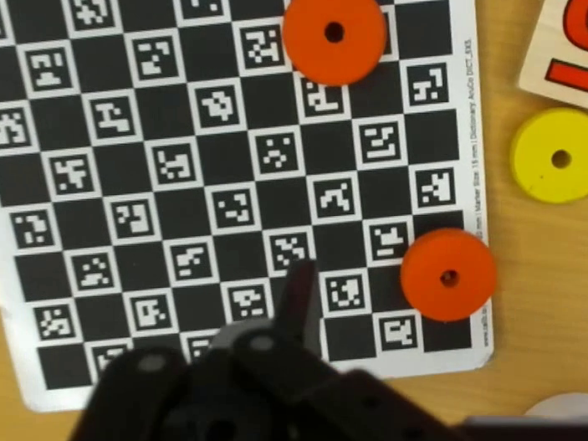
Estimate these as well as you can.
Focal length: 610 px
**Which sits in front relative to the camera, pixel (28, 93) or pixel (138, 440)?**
Pretty sure it's pixel (138, 440).

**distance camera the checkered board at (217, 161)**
The camera is 242 millimetres from the checkered board at (217, 161).

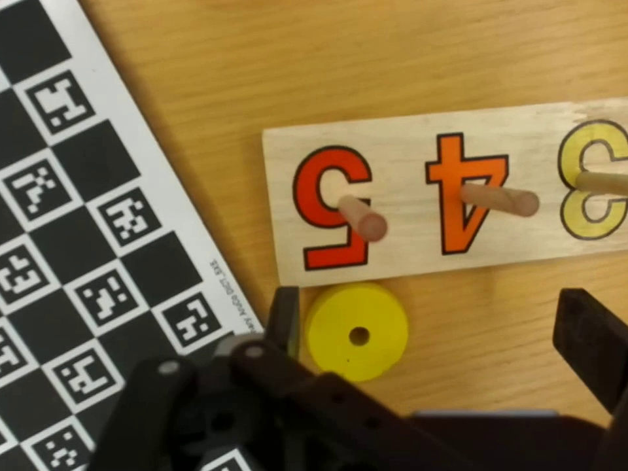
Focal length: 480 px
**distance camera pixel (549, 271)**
The camera is 179 millimetres from pixel (549, 271).

